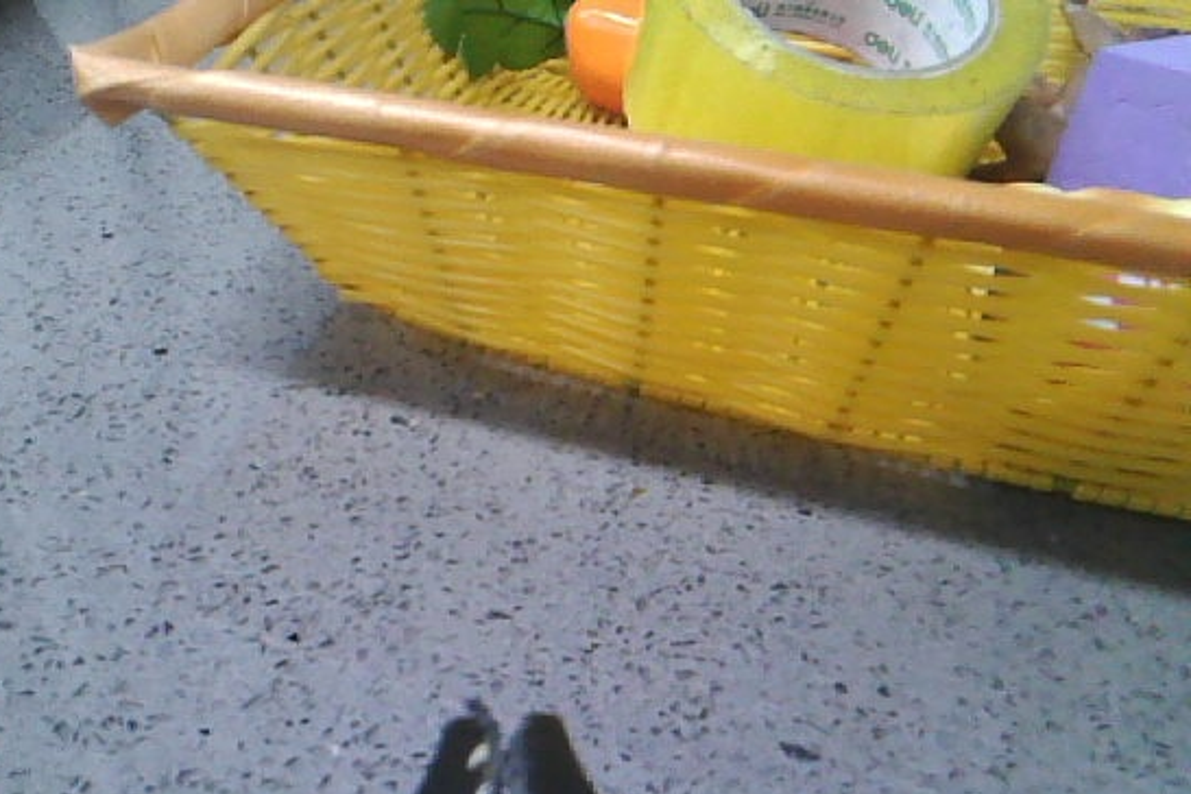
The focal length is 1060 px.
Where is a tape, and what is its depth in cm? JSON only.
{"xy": [694, 49], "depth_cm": 27.8}
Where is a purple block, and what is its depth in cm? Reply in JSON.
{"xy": [1126, 140], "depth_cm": 28.8}
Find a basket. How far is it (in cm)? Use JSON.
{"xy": [995, 332], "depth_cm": 18.7}
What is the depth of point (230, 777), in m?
0.157
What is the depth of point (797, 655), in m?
0.189
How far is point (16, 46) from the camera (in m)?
0.409
